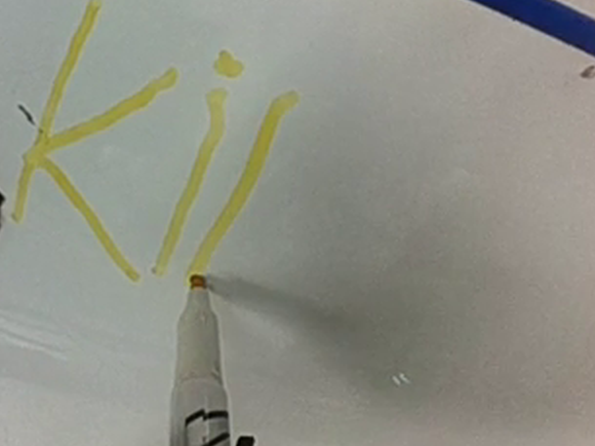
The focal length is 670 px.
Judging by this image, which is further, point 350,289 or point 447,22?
point 350,289

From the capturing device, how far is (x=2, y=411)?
18.3 centimetres

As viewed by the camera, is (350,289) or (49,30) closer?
(49,30)

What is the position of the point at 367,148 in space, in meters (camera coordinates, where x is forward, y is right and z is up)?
(0.120, 0.013, 0.013)

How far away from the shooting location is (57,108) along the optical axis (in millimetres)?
123

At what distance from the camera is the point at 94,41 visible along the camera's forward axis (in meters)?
0.114

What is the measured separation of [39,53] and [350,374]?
97 mm

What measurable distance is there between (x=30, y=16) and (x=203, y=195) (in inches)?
1.89

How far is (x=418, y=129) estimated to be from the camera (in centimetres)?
11.6

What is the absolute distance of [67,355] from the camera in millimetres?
163

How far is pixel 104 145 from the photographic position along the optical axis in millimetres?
126

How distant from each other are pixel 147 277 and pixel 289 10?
0.067 metres

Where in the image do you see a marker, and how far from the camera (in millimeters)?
[201,400], 106 millimeters

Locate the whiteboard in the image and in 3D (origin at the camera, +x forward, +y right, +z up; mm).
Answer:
[484,263], at (130, 37, -8)

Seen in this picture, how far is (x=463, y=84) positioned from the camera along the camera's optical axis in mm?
111

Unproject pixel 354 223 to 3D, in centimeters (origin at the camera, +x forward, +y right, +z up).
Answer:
(12.9, 1.1, 0.0)

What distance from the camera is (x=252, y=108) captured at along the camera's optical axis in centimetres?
11.8

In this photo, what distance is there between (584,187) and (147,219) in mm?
86
